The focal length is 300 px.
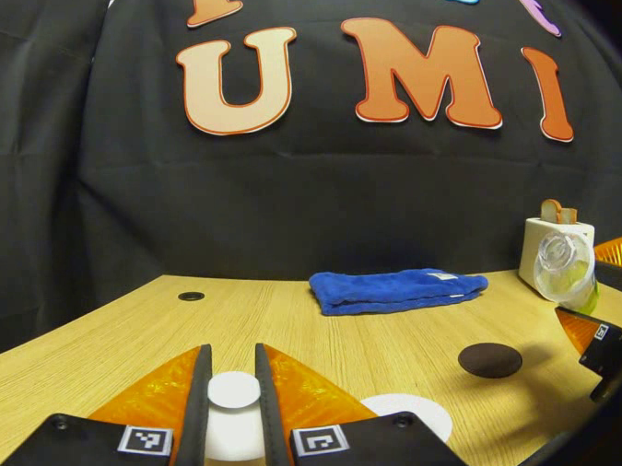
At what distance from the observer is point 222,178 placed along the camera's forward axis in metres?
0.69

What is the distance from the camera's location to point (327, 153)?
0.65 m

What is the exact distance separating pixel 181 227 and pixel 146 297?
9.44 inches

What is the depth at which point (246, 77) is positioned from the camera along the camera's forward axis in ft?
2.11

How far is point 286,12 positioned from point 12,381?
104.4 centimetres

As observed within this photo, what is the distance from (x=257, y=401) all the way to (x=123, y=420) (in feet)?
0.17

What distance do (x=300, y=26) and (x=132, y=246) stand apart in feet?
2.80

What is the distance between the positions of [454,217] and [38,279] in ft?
3.24

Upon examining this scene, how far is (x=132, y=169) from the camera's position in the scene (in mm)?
680

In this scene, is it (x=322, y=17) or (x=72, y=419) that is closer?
(x=72, y=419)

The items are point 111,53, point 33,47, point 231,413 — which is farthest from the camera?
point 111,53

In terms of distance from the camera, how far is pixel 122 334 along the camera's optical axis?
37.0 centimetres

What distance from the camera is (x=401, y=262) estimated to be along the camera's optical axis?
2.268 ft

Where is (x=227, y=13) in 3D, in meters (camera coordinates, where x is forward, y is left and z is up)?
(0.609, 0.184, 0.729)

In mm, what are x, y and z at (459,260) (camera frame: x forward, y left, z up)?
(674, -380, -77)

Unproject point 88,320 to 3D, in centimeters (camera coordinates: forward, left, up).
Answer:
(38.9, 37.9, -18.6)

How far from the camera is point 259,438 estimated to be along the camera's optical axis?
7.8 cm

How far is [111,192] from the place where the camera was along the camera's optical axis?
678 mm

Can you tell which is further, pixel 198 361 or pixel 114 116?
pixel 114 116

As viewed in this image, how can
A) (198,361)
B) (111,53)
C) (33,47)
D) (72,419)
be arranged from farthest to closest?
(111,53)
(33,47)
(198,361)
(72,419)

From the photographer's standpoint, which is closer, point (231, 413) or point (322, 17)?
point (231, 413)

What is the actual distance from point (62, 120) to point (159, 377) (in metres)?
0.83

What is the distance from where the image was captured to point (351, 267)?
2.314ft
